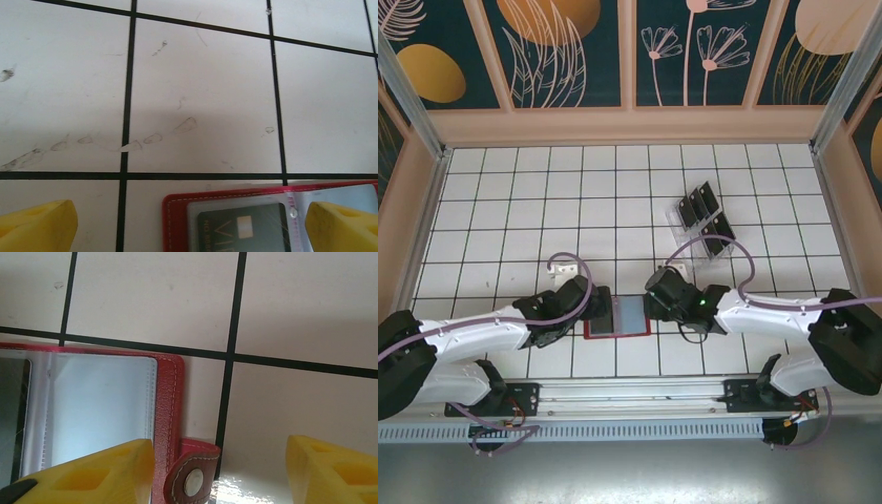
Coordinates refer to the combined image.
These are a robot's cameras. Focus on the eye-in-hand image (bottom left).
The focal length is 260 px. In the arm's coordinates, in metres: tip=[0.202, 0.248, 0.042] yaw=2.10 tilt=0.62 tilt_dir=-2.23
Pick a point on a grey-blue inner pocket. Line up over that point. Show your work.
Grey-blue inner pocket: at (99, 404)
Spot straight below the gripper: (236, 434)
Error right in the picture ≈ -0.072 m
Error up in the picture ≈ 0.013 m
Picture right, in the arm's axes = (cos(yaw), sin(yaw)) = (cos(2.10), sin(2.10)) = (-0.505, 0.863)
Picture up, in the arm's axes = (-sin(yaw), cos(yaw)) = (-0.863, -0.505)
Move = error right · picture right + error up · picture up = -0.072 · (-0.505, 0.863) + 0.013 · (-0.863, -0.505) = (0.025, -0.069) m
New position = tip + move = (0.202, 0.248) + (0.025, -0.069) = (0.227, 0.179) m
Distance to move = √(0.025² + (-0.069)²) = 0.073 m
Lined up to begin with (within 0.02 m)? 0.073 ≥ 0.02, so no
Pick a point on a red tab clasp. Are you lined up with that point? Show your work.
Red tab clasp: at (193, 480)
Spot straight below the gripper: (236, 434)
Error right in the picture ≈ -0.016 m
Error up in the picture ≈ -0.017 m
Picture right, in the arm's axes = (cos(yaw), sin(yaw)) = (cos(2.10), sin(2.10)) = (-0.505, 0.863)
Picture up, in the arm's axes = (-sin(yaw), cos(yaw)) = (-0.863, -0.505)
Move = error right · picture right + error up · picture up = -0.016 · (-0.505, 0.863) + (-0.017) · (-0.863, -0.505) = (0.023, -0.005) m
New position = tip + move = (0.202, 0.248) + (0.023, -0.005) = (0.225, 0.243) m
Distance to move = √(0.023² + (-0.005)²) = 0.024 m
Lined up (within 0.02 m)? 0.024 ≥ 0.02, so no
